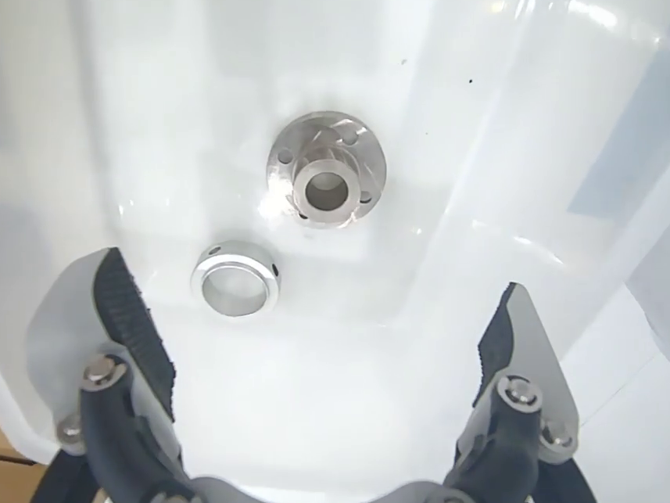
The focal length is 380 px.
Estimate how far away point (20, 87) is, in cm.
16.1
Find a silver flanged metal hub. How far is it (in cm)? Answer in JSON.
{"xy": [327, 161], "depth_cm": 15.4}
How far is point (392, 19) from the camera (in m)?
0.14
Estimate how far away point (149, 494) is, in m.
0.06
